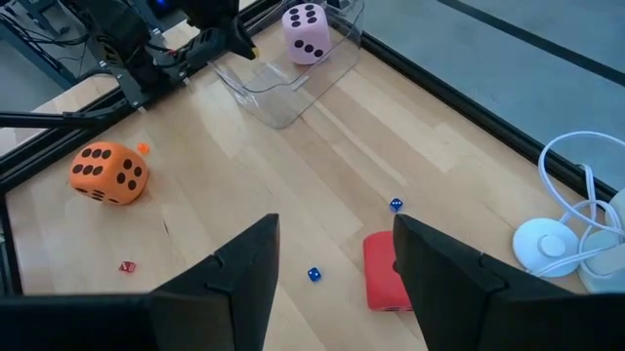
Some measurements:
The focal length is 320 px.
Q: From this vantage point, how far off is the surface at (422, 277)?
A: Depth: 85 millimeters.
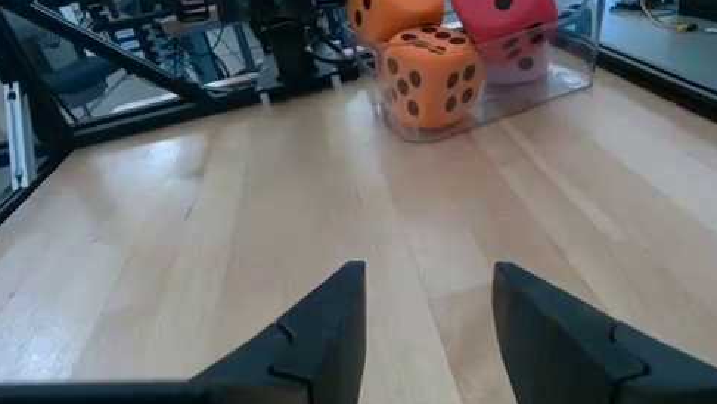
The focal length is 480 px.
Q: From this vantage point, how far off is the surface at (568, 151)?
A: Depth: 406 millimeters.
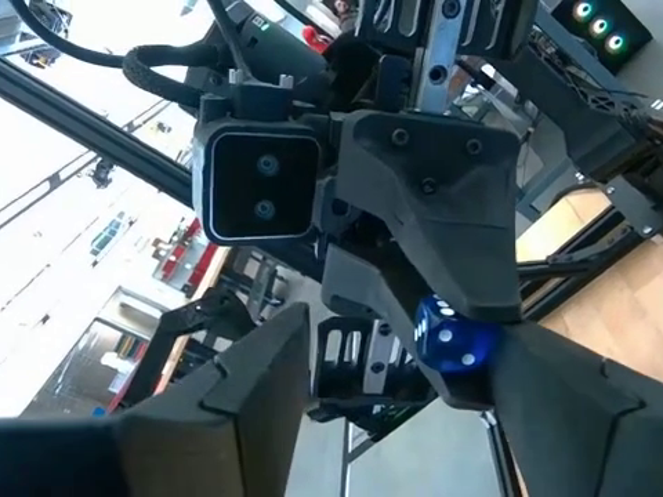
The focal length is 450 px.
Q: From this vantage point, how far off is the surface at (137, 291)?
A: Depth: 5162 millimeters.
